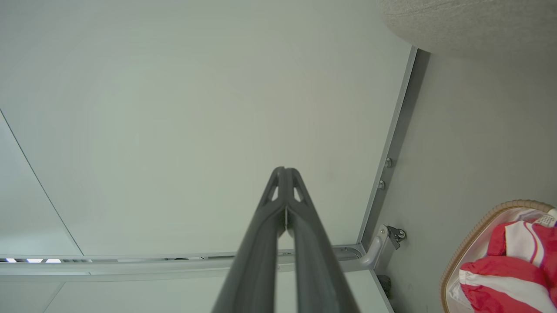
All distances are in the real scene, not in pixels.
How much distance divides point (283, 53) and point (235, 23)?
0.139m

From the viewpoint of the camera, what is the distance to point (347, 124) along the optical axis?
668 mm

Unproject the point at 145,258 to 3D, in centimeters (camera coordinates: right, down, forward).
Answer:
(-55.4, 42.9, 87.8)

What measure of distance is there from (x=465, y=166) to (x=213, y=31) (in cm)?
70.2

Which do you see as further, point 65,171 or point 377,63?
point 65,171

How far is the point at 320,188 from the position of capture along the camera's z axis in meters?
0.778

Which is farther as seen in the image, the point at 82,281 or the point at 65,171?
the point at 82,281

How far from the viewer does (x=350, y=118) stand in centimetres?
65.9

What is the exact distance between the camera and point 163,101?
23.40 inches

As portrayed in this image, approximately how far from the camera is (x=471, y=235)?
34.1 cm

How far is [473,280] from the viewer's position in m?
0.314

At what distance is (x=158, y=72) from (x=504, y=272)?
0.795 metres

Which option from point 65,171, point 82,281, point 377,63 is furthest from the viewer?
point 82,281

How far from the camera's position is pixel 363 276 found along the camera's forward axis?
77.2cm

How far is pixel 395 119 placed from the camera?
0.670 m

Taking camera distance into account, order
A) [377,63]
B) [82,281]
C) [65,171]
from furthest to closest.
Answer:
[82,281], [65,171], [377,63]

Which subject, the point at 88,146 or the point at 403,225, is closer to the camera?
the point at 88,146

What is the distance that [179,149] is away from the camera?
0.662 metres

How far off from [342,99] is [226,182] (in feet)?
1.513

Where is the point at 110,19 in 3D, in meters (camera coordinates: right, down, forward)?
(-0.405, -0.331, 0.495)

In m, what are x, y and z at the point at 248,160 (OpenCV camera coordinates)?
(-0.097, 0.014, 0.701)

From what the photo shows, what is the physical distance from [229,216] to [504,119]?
31.82 inches

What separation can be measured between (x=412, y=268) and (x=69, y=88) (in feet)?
3.796
